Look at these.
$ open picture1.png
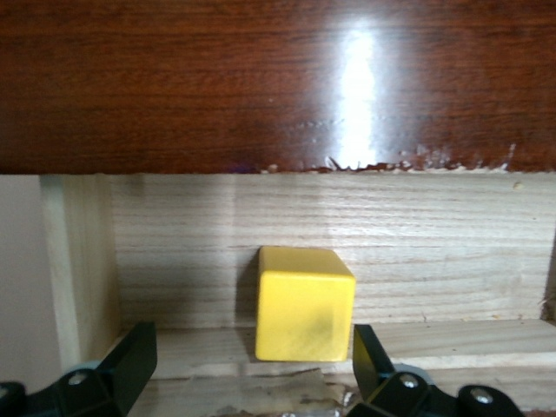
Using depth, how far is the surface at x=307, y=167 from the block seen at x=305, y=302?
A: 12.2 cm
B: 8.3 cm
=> B: 8.3 cm
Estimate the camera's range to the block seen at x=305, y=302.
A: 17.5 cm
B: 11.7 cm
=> A: 17.5 cm
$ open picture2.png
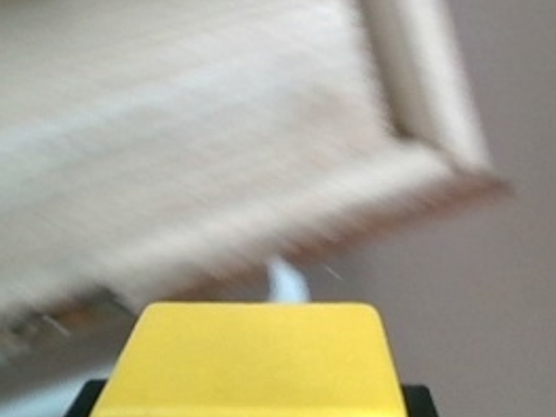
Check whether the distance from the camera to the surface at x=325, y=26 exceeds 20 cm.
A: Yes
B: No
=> A: Yes
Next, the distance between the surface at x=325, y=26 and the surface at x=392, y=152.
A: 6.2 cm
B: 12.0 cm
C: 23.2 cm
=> A: 6.2 cm
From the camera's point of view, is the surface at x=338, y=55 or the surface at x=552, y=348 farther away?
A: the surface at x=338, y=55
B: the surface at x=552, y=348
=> B: the surface at x=552, y=348
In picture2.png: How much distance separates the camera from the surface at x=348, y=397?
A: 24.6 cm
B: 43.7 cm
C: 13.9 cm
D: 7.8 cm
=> C: 13.9 cm
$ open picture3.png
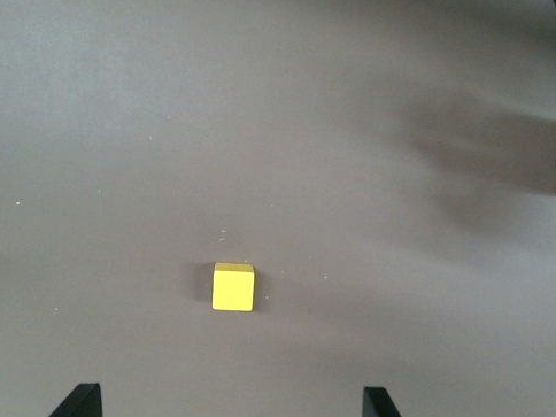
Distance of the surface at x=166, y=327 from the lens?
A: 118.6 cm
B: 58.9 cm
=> B: 58.9 cm
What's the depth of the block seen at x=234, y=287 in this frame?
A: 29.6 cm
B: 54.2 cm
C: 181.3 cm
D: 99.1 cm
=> B: 54.2 cm
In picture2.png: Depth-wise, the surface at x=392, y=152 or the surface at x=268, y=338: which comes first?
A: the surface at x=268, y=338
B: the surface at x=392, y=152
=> A: the surface at x=268, y=338
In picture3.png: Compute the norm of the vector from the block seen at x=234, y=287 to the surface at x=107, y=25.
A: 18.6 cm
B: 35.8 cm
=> B: 35.8 cm
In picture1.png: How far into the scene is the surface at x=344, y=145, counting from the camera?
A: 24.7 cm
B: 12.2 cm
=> B: 12.2 cm
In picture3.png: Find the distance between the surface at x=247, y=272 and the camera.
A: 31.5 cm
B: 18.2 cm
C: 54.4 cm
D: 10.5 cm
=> C: 54.4 cm
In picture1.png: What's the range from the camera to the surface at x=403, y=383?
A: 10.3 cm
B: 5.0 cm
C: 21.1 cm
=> A: 10.3 cm
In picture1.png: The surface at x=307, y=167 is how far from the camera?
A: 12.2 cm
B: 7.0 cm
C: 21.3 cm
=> A: 12.2 cm
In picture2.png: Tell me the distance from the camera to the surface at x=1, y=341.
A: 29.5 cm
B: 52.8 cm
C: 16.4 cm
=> A: 29.5 cm
